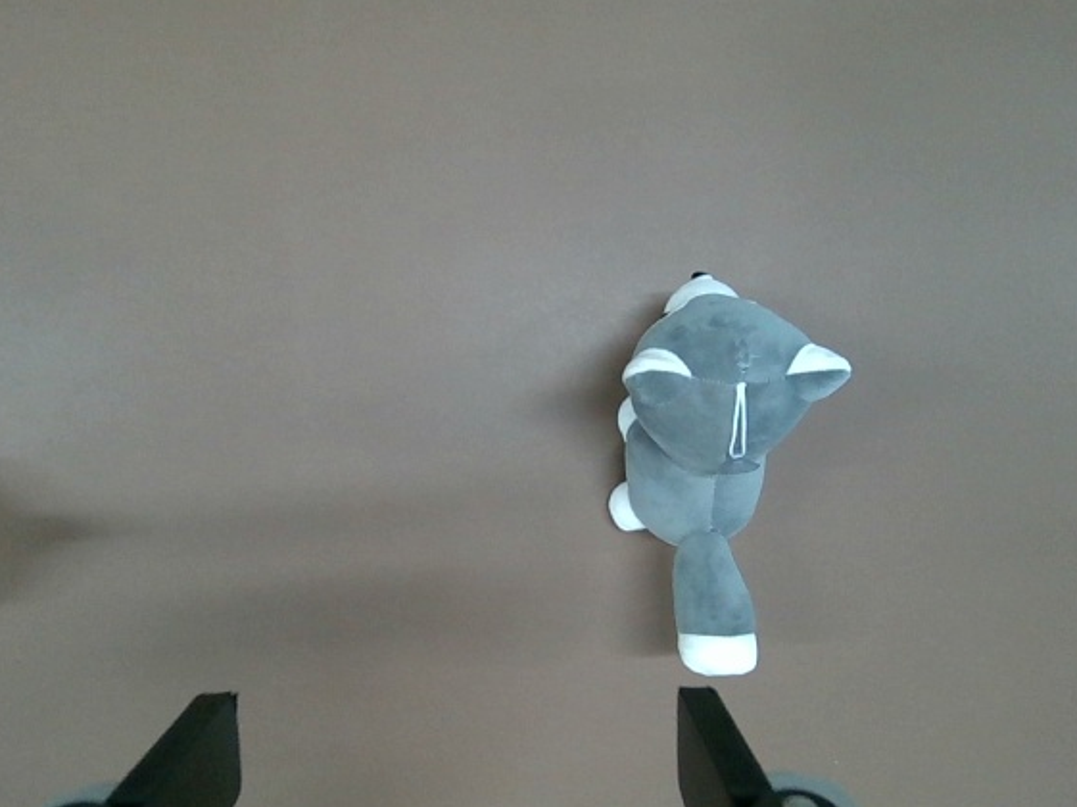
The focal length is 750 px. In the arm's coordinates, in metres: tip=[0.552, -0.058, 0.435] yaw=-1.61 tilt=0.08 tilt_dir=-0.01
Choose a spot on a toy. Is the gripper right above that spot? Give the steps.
Toy: pixel (722, 377)
Where the gripper would land: (491, 480)
Error right in the picture ~ 0.145 m
Error up in the picture ~ 0.077 m
Picture right, in the arm's axes = (cos(yaw), sin(yaw)) = (cos(-1.61), sin(-1.61)) = (-0.039, -0.999)
Picture up, in the arm's axes = (-sin(yaw), cos(yaw)) = (0.999, -0.039)
Move = error right * picture right + error up * picture up = 0.145 * (-0.039, -0.999) + 0.077 * (0.999, -0.039) = (0.071, -0.148) m
Target = tip + move = (0.552, -0.058) + (0.071, -0.148) = (0.623, -0.206) m
Distance to move = sqrt(0.071**2 + (-0.148)**2) = 0.164 m
Lined up (within 0.02 m)? 0.164 >= 0.02, so no
